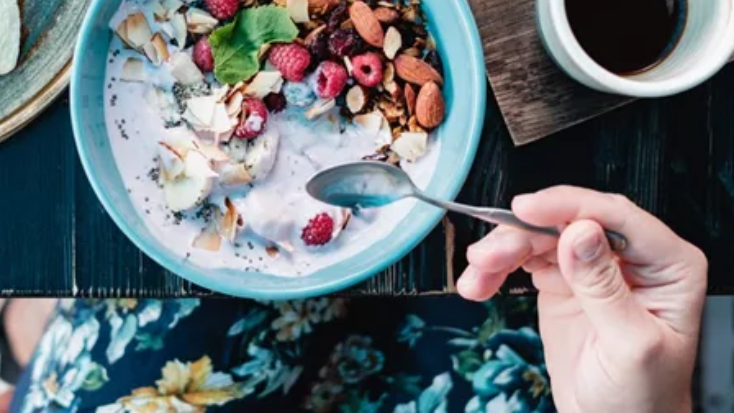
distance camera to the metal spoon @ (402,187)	61.6 cm
